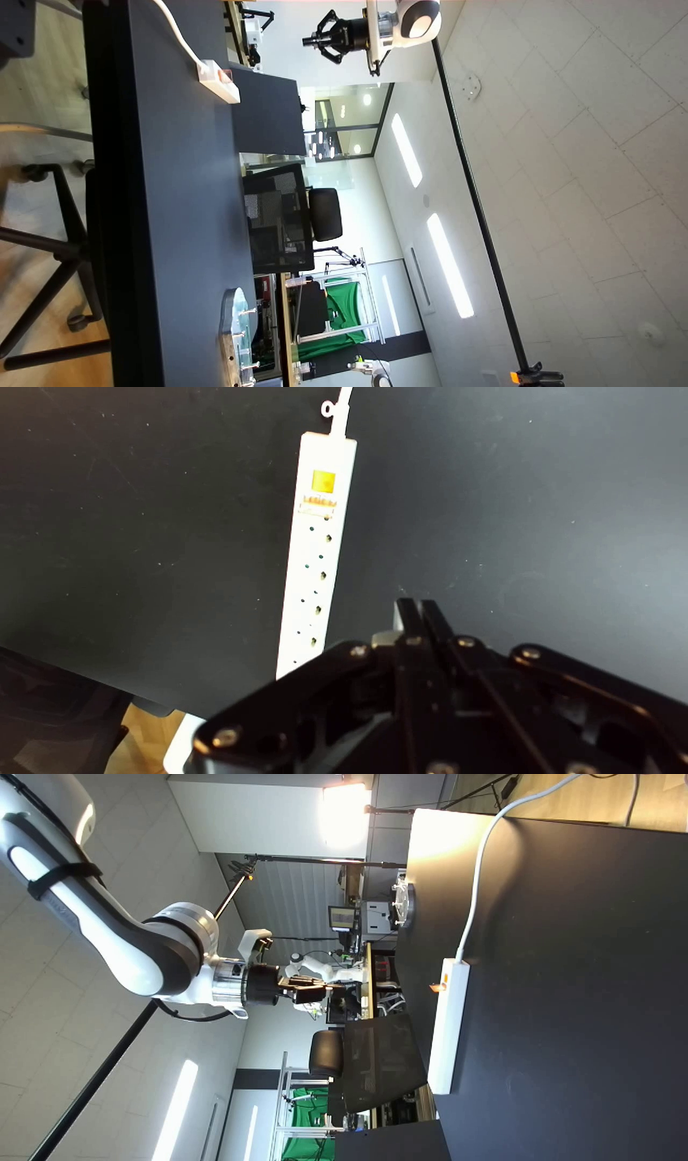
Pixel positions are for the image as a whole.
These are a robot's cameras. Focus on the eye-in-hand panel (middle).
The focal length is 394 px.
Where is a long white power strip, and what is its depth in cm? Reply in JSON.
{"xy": [309, 548], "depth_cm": 41.0}
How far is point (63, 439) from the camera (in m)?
0.411
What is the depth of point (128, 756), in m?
1.704
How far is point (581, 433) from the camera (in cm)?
37.2
